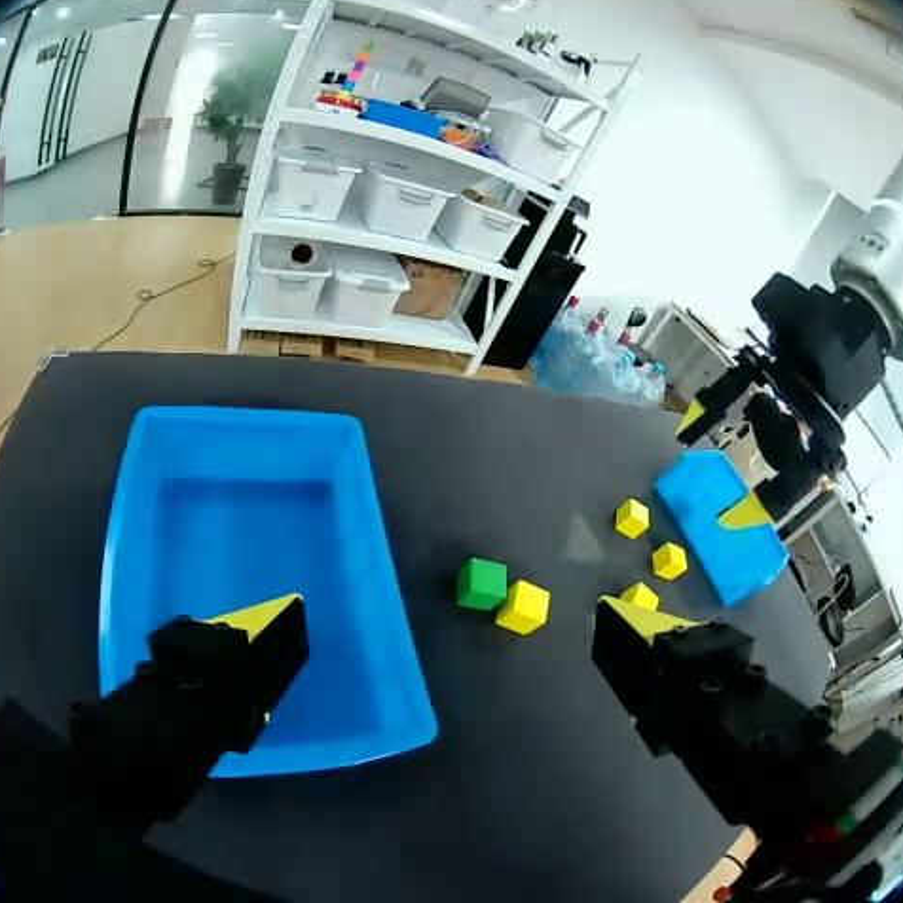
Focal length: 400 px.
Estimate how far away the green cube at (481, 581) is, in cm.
31.7
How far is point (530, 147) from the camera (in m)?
1.124
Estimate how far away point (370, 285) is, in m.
1.398
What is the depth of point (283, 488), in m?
0.304
